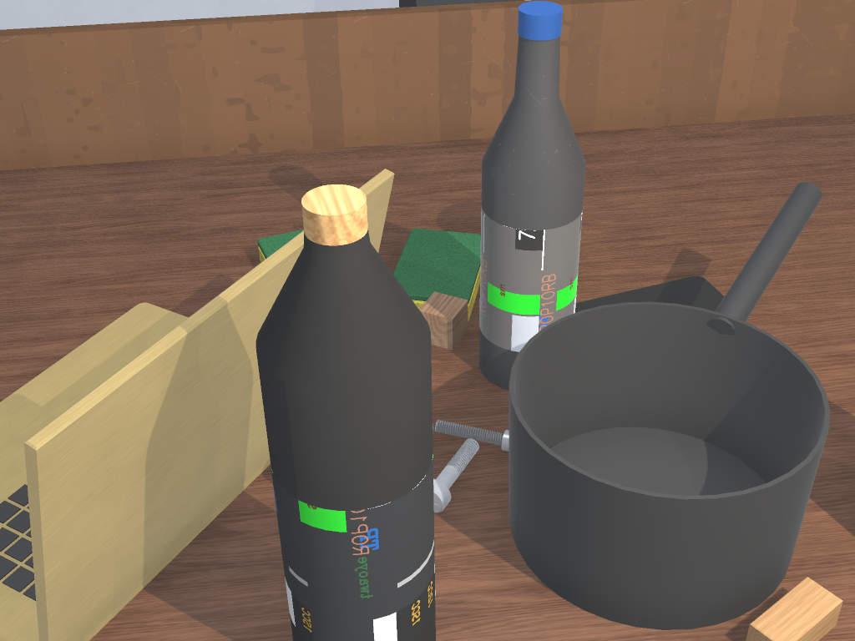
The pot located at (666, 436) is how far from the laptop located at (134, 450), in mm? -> Estimated: 407mm.
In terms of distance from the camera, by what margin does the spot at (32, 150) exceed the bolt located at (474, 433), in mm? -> The spot at (32, 150) is 383mm farther back.
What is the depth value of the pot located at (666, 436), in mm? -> 842mm or so.
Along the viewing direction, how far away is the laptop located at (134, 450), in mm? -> Roughly 627mm.
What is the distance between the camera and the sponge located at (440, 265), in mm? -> About 1005mm.
